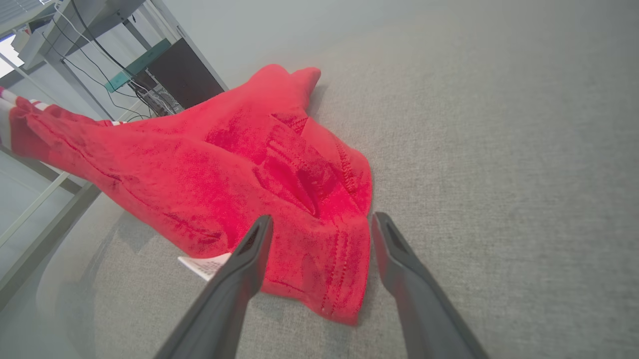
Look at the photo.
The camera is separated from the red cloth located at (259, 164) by 16.8 cm.
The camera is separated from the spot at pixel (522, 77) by 15.4 cm.
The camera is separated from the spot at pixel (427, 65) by 21.0 cm.
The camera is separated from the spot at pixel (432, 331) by 6.0 cm.
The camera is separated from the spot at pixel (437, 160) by 14.5 cm.
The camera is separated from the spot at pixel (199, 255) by 15.6 cm.
